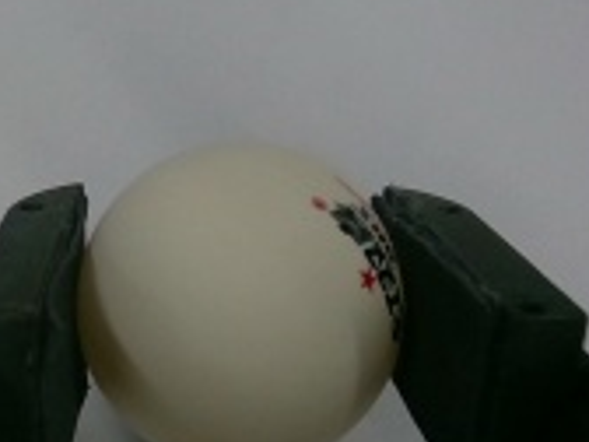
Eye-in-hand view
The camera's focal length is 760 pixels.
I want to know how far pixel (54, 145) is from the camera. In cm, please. Approx. 13.7 cm.
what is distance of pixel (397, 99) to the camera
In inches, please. Approx. 6.2 in.
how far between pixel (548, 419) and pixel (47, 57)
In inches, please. Approx. 4.4 in.
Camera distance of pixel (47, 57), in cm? Approx. 14.3 cm.
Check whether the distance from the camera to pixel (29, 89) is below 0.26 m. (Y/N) Y.
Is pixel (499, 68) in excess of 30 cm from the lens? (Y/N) N.
